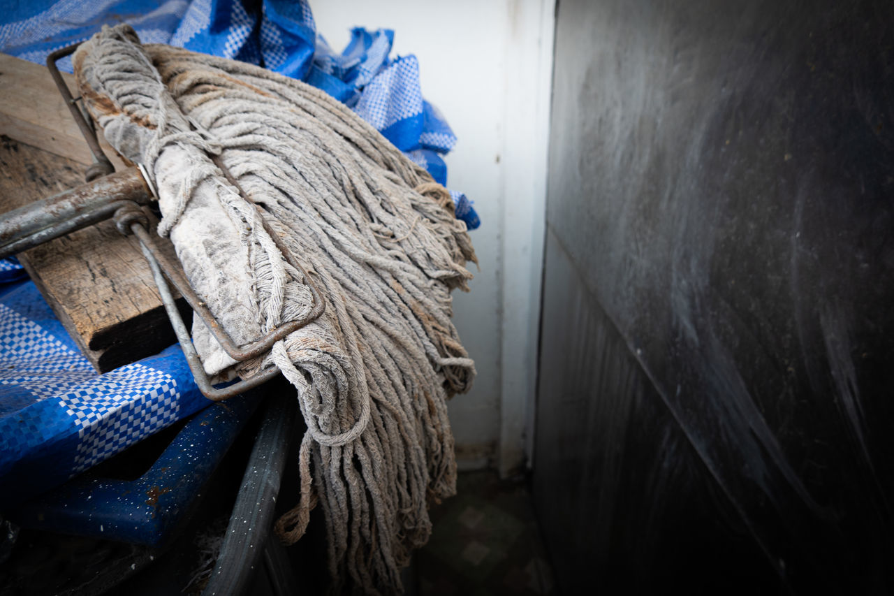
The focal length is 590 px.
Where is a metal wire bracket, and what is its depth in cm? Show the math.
Pixel: (175, 272)
Edges: (47, 60), (267, 379)
Apparent size = sqrt((267 - 47)**2 + (379 - 60)**2) = 388 px
Actual size ~ 24.0 cm
Depth = focal length * actual size / apparent size = 590 * 24.0 / 388 = 36.5 cm
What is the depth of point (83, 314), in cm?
39.0
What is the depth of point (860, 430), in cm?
28.8
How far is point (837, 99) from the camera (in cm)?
28.9
